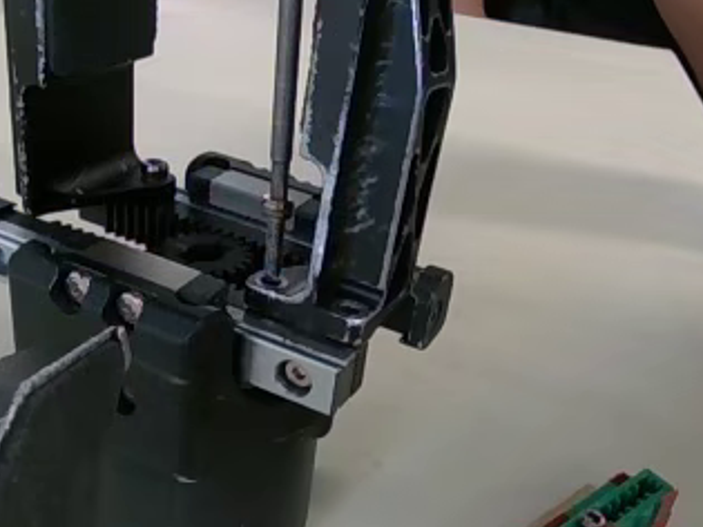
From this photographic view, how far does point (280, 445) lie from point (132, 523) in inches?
1.20

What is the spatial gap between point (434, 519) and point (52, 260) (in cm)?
10.1

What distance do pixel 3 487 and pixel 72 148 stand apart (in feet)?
0.325

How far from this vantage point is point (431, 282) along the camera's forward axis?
15.0cm

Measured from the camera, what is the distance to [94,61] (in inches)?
5.88

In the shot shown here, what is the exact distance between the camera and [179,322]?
0.127m

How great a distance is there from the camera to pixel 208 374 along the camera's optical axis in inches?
5.18

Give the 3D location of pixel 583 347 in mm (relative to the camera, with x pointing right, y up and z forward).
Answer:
(68, -25, 260)

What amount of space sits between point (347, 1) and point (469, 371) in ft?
0.463

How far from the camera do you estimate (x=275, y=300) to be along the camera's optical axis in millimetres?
134

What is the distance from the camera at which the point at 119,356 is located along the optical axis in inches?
3.90

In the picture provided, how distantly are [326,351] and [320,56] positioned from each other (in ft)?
0.138

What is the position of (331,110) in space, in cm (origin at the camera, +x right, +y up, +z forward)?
(-0.3, 2.1, 12.4)

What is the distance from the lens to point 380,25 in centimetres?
11.9

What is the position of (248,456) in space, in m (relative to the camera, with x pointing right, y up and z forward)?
(-0.018, -0.033, 0.149)

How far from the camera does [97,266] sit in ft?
0.450

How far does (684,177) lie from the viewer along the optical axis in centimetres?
39.7

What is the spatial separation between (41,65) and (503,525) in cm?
13.2
